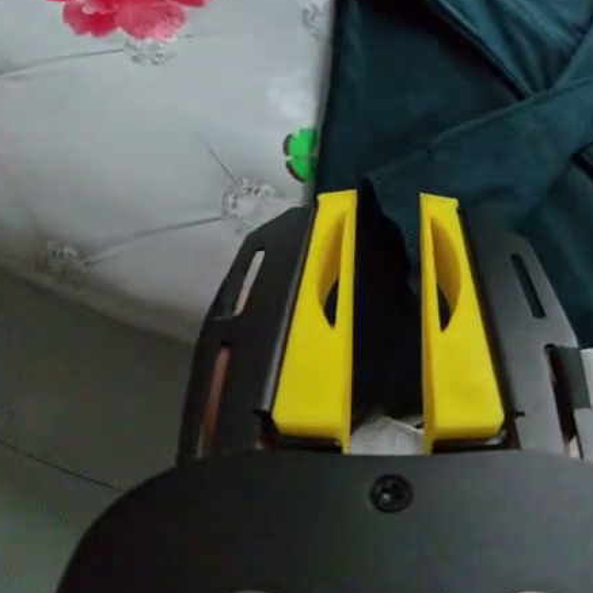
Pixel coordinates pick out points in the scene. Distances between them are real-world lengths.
As the crow flies, pixel <535, 136> to pixel <566, 194> is 2.8 in.
Pixel <567, 516> is at a depth of 1.8 in.
The range from the camera to pixel <388, 155> is 9.3 in.
A straight line from pixel <388, 155> to pixel <567, 516> would be 9.2 in long.
Measured from the camera, pixel <566, 194> is 11.4 in away.
The camera is separated from pixel <166, 274> by 8.7 in.
Pixel <166, 274> lies at a distance from pixel <398, 120> of about 7.2 in.
